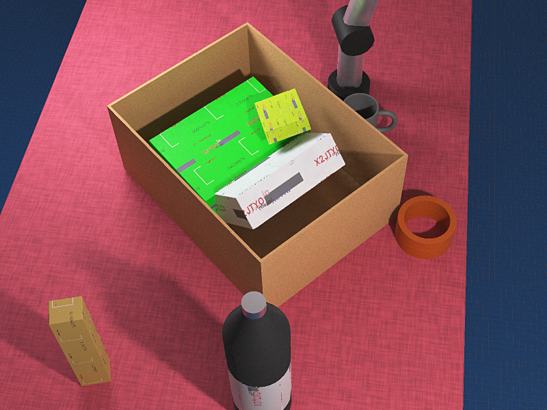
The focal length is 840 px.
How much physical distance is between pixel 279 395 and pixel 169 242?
384 mm

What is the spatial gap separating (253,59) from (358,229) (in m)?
0.396

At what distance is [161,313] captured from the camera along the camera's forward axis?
136.1 cm

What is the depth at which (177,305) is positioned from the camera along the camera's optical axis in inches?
53.89

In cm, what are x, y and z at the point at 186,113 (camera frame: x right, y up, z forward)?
(-16.0, 16.9, 154.3)

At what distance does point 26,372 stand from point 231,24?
82.4 centimetres

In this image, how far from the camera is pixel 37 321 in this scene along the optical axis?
1358 mm

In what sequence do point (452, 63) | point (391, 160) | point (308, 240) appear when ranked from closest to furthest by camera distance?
point (308, 240), point (391, 160), point (452, 63)

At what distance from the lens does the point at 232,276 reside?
1.368 m

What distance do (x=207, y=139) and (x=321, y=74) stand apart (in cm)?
34.3

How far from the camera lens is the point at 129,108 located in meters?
1.428

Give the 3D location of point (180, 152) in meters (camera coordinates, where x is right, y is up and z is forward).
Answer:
(-0.156, 0.087, 1.403)

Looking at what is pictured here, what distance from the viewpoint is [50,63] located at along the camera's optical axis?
101.87 inches

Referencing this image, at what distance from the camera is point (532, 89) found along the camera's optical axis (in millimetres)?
2479

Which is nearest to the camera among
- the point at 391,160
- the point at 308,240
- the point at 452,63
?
the point at 308,240

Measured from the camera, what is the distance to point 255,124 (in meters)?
1.442

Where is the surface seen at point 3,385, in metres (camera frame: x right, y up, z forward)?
(-0.415, -0.277, 1.296)

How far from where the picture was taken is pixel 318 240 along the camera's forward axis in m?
1.299

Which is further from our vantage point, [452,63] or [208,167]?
[452,63]

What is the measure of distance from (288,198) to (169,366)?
0.322 metres

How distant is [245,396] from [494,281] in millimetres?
1129
